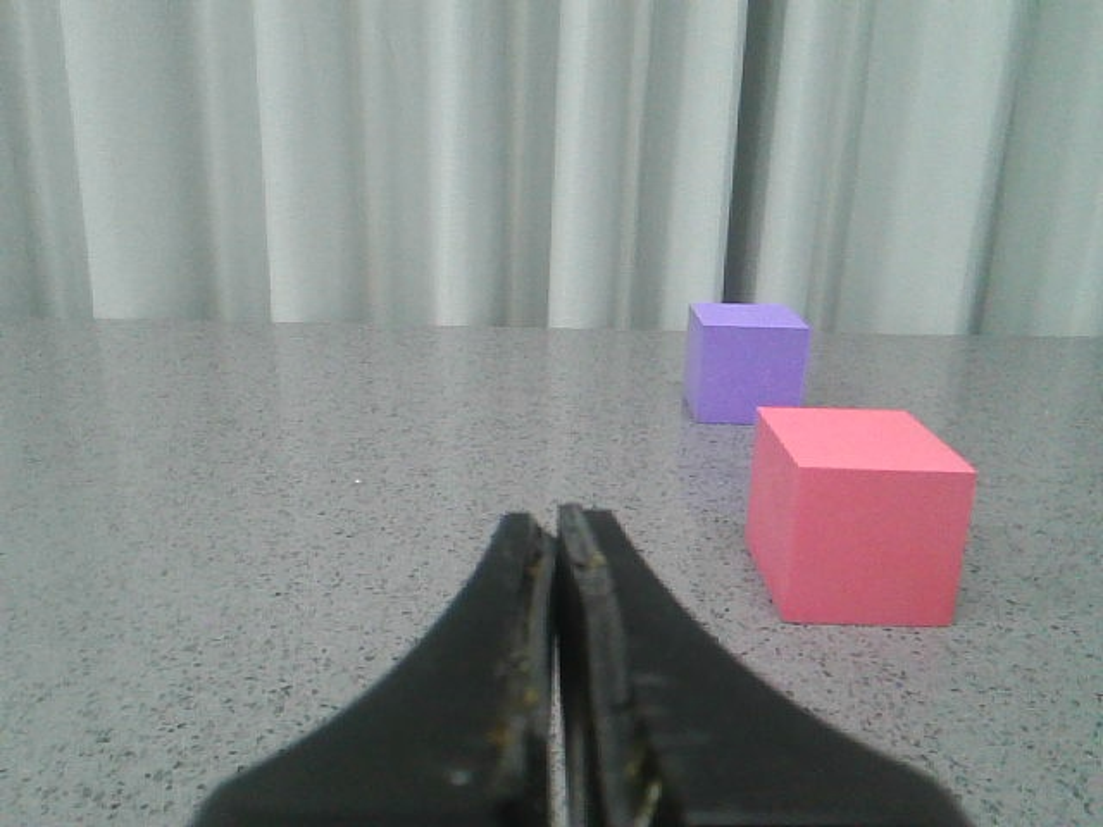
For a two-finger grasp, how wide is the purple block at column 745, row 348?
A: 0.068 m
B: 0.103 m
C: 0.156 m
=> A
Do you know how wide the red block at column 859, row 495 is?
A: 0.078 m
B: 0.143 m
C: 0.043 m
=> A
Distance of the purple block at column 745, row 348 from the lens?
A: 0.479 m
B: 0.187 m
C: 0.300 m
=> A
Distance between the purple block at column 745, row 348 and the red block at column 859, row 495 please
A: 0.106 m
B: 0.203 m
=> B
